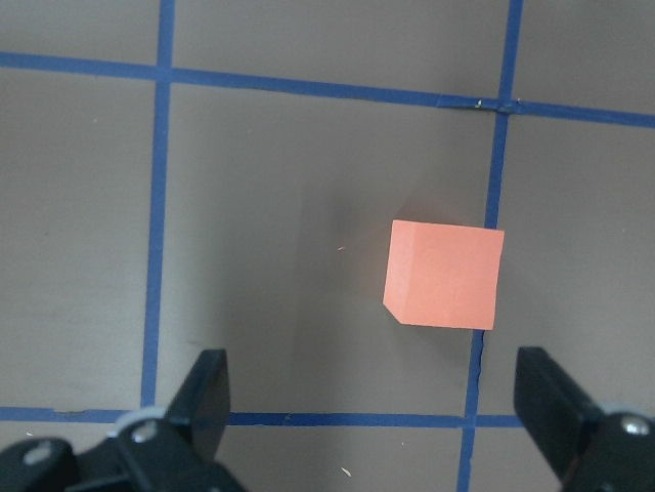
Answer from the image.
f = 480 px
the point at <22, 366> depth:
33.3 centimetres
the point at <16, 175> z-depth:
32.3 centimetres
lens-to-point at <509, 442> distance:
37.7 centimetres
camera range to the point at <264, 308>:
34.8 centimetres
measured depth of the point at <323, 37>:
33.7 centimetres
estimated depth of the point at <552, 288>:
37.1 centimetres
